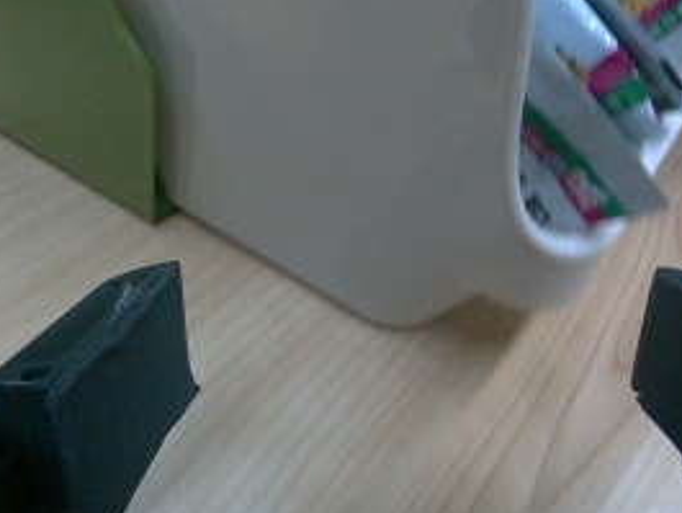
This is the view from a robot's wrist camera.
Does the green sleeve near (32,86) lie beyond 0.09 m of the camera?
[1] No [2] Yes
2
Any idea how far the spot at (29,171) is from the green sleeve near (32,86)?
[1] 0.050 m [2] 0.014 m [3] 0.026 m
1
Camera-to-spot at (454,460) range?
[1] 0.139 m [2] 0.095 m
1
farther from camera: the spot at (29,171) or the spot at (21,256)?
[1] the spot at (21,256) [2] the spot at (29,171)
2
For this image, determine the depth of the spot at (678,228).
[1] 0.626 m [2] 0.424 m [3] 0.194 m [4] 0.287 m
3
